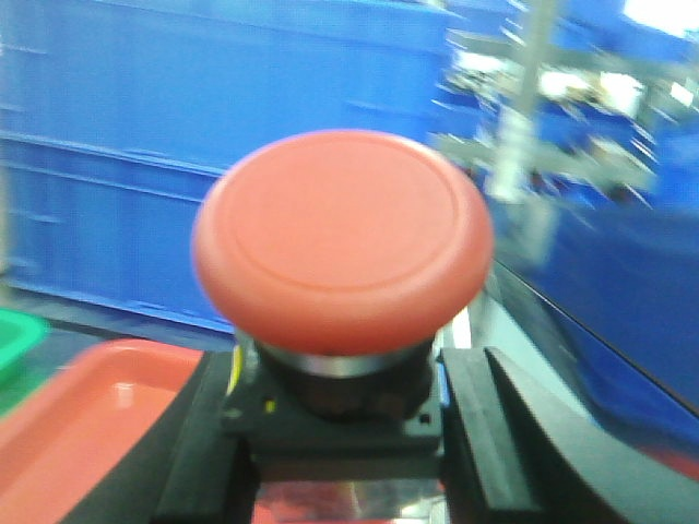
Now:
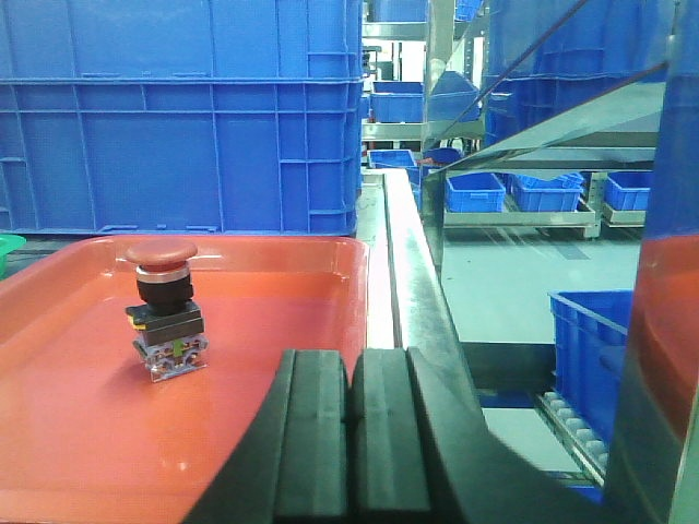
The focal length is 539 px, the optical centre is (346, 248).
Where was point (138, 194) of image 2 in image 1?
[171, 276]
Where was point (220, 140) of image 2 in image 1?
hidden
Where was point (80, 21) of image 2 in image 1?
[133, 95]
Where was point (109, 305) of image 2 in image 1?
[117, 447]
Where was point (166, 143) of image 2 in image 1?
hidden
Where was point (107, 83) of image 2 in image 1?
[154, 164]
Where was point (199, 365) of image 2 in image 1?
out of view
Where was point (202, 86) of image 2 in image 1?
hidden
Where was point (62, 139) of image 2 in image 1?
[101, 209]
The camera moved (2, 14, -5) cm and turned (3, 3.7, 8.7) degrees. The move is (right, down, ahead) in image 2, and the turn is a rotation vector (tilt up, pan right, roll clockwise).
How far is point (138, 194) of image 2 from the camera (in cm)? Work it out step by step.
Same point in image 1: (171, 276)
Lens distortion: small
With the camera's turn undone = (171, 276) rotated by (-3, -3.7, -8.7) degrees = (139, 335)
Disparity in y = 335 − 194 = 141 px
Pixels from centre = 335 − 248 = 87 px
Depth = (focal length × move down − pixels from centre × move ahead) / disparity = (539 × 14 − 87 × (-5)) / 141 = (7546 − (-435)) / 141 = 7981 / 141 = 56.6 cm
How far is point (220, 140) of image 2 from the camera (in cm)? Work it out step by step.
Same point in image 1: hidden, so can't triangulate
Estimated depth ≈ 54.6 cm
